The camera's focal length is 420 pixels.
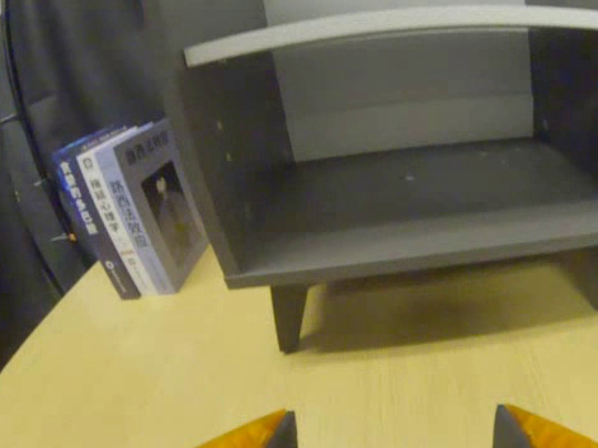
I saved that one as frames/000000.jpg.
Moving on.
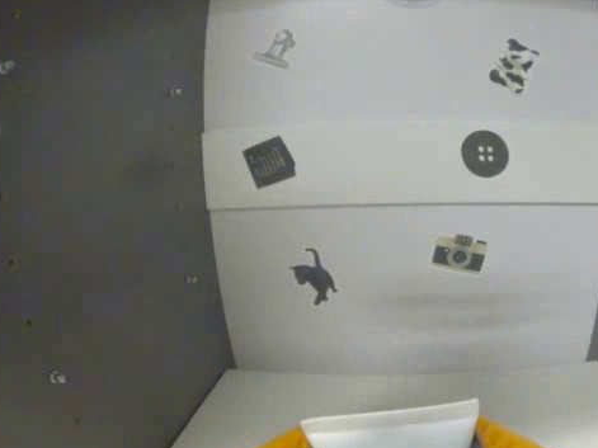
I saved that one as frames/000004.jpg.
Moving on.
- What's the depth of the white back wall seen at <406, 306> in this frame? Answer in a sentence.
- Its depth is about 343mm.
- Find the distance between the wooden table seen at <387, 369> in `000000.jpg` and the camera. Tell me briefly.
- Looks like 375mm.
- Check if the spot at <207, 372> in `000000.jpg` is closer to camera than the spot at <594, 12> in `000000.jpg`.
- nope
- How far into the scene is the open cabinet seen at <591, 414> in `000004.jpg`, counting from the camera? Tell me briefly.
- Somewhere near 208mm.
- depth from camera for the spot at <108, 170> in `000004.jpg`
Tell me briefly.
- 226mm from the camera.
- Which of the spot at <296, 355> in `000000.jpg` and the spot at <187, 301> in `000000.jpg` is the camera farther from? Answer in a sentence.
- The spot at <187, 301> in `000000.jpg` is further.
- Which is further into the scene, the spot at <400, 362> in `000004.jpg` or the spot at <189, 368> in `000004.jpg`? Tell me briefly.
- The spot at <400, 362> in `000004.jpg`, by depth.
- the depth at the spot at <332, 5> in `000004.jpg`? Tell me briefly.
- 330mm.
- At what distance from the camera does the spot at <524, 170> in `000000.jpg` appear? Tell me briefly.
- About 414mm from the camera.
